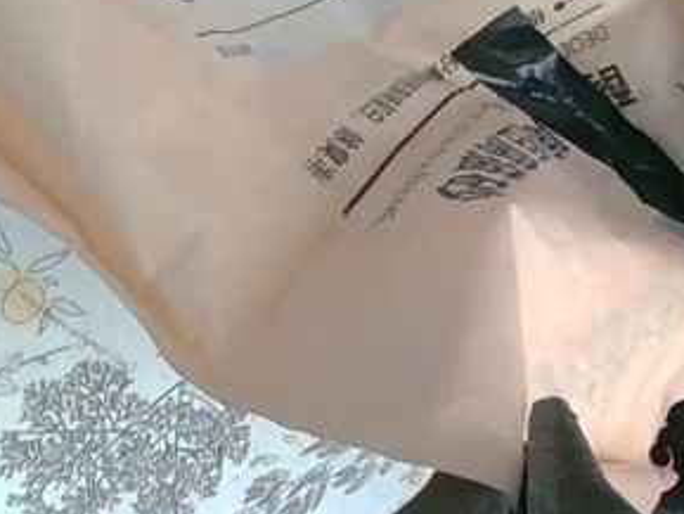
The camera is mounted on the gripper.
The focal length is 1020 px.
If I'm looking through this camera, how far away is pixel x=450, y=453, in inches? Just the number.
4.7

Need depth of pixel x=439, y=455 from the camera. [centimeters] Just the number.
12.1

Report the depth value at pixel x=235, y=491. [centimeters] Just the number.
36.1

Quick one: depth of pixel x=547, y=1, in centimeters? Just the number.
21.7

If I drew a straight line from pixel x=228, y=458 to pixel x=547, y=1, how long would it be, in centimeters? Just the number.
20.4

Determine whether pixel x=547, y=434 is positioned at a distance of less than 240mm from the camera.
Yes.

